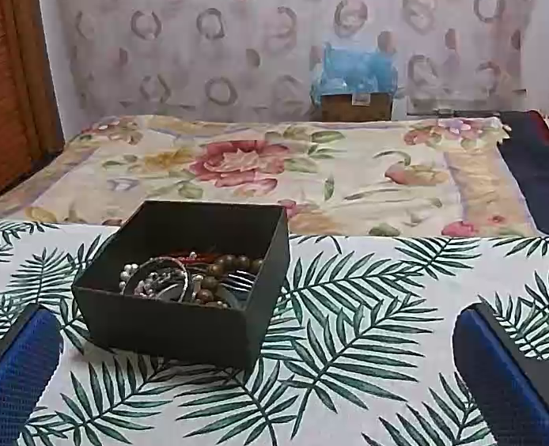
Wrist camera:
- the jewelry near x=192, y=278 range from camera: 0.37 meters
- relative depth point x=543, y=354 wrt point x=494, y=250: -0.10 meters
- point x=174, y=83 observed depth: 2.24 meters
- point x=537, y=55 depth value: 1.94 meters
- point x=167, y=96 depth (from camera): 2.28 meters
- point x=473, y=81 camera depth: 2.02 meters
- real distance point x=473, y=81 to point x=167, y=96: 1.46 meters
